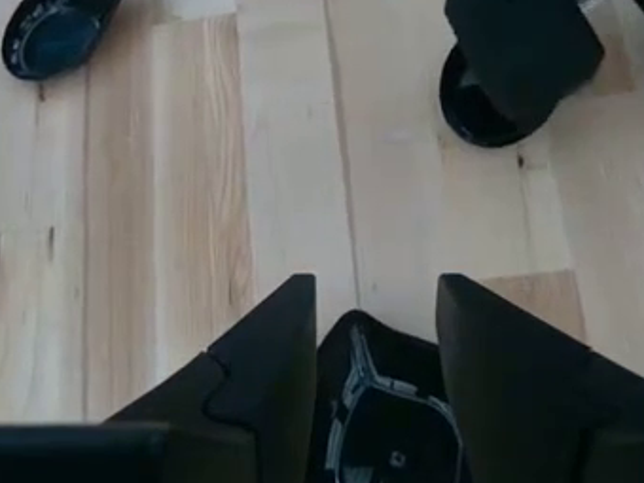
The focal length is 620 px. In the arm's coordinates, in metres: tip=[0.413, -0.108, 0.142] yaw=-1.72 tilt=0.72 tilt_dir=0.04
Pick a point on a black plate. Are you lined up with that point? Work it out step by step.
Black plate: at (375, 419)
Going straight down, the gripper lands at: (411, 370)
Gap right in the picture ~ -0.015 m
Gap up in the picture ~ -0.017 m
Picture right, in the arm's axes = (cos(yaw), sin(yaw)) = (cos(-1.72), sin(-1.72)) = (-0.149, -0.989)
Picture up, in the arm's axes = (-sin(yaw), cos(yaw)) = (0.989, -0.149)
Move = gap right * picture right + gap up * picture up = -0.015 * (-0.149, -0.989) + (-0.017) * (0.989, -0.149) = (-0.015, 0.017) m
Target = tip + move = (0.413, -0.108) + (-0.015, 0.017) = (0.398, -0.091) m
Length of the move = sqrt((-0.015)**2 + 0.017**2) = 0.023 m
Lined up (within 0.02 m)? 0.023 >= 0.02, so no
